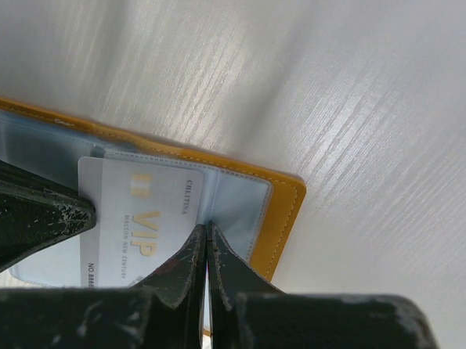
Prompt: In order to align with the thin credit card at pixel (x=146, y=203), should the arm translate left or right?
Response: left

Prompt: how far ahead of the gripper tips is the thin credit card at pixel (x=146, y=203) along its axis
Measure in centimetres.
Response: 0.7 cm

